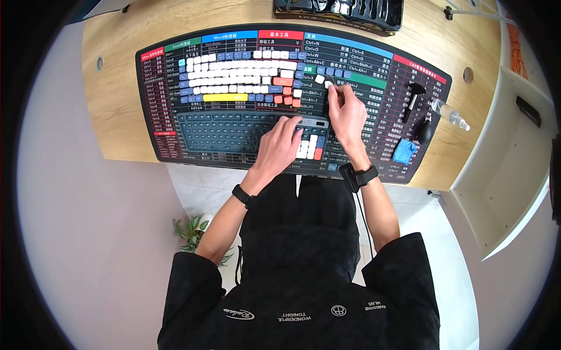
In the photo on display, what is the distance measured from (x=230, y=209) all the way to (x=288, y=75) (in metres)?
0.319

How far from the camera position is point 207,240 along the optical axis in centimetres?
35.0

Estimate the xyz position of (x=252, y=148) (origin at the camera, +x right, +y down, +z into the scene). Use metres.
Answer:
(-0.104, -0.086, 0.465)

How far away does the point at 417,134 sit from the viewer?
404mm

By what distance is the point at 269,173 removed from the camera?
385 mm

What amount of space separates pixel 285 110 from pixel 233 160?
21.9 cm

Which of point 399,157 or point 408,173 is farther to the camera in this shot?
point 408,173

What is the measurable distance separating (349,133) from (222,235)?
347 mm

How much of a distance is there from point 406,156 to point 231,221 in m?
0.502

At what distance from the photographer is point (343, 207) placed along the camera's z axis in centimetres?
52.4

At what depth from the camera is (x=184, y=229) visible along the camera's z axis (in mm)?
2045

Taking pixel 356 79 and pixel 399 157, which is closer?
pixel 356 79

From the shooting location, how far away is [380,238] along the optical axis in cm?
34.8

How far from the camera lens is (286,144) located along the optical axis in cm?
34.7

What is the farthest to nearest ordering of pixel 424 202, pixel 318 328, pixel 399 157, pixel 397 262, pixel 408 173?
pixel 424 202 > pixel 408 173 > pixel 399 157 > pixel 397 262 > pixel 318 328

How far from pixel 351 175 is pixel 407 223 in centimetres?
180.6

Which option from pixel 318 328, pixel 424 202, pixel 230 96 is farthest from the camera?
pixel 424 202

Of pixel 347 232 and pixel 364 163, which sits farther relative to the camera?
pixel 347 232

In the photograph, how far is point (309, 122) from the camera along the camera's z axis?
39.1 cm

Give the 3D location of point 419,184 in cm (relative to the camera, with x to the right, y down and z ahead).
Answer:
(46.7, 1.6, 52.7)

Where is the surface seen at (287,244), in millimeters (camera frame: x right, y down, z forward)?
(-8, 163, 433)

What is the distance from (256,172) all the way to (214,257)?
0.713 feet

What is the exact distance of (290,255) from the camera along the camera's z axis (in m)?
0.408
